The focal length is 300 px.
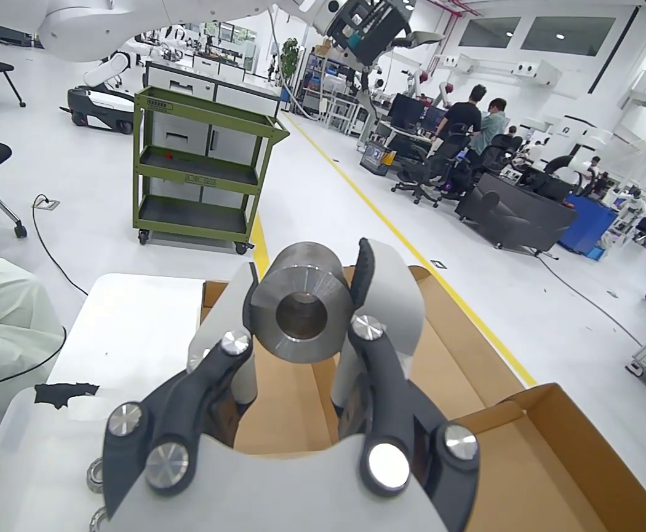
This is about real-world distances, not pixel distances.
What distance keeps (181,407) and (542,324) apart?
269.7 cm

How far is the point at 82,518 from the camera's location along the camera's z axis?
27.4 centimetres

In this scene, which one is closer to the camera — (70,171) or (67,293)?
(67,293)

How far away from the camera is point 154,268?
4.628 ft

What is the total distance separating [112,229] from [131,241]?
0.512 feet

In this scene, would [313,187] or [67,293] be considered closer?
[67,293]

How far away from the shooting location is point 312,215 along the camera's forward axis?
2409 millimetres

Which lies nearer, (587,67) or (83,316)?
(83,316)

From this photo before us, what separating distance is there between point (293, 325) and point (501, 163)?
3965mm

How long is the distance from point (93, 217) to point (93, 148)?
112.2cm

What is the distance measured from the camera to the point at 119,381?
1.331ft

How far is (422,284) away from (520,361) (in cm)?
155.1

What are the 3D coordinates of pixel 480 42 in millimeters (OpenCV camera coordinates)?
(3037, -4304, 5662)

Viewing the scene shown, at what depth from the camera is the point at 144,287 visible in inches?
21.99

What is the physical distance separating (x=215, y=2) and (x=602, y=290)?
165.05 inches

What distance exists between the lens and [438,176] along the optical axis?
11.725 feet

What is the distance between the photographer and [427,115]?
381.3 centimetres

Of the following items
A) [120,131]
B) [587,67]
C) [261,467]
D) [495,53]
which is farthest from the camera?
[495,53]

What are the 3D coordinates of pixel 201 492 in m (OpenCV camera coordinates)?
(-0.023, 0.044, 0.053)

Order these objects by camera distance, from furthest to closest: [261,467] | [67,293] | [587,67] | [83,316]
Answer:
[587,67] > [67,293] > [83,316] > [261,467]

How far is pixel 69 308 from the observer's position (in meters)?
1.073

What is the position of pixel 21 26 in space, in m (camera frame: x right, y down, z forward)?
(-0.351, -0.283, 0.276)

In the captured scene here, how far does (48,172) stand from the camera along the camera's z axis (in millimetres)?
1746
